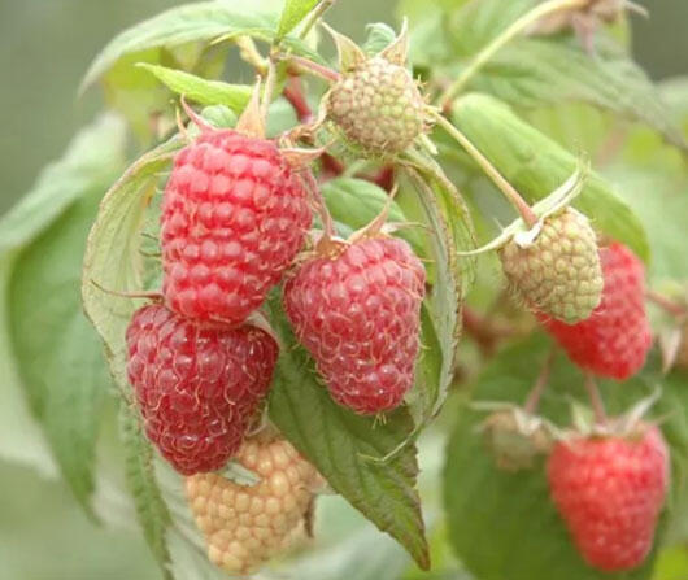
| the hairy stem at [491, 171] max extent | 2.0cm |
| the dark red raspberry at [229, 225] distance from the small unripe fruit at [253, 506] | 5.1cm |
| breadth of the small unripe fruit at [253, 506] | 1.6cm |
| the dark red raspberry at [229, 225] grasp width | 1.8cm |
